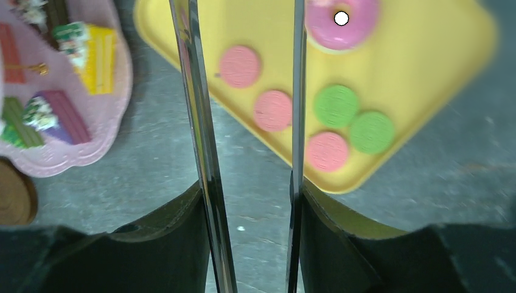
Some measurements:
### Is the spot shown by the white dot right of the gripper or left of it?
Right.

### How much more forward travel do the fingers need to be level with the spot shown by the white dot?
About 15.4 centimeters.

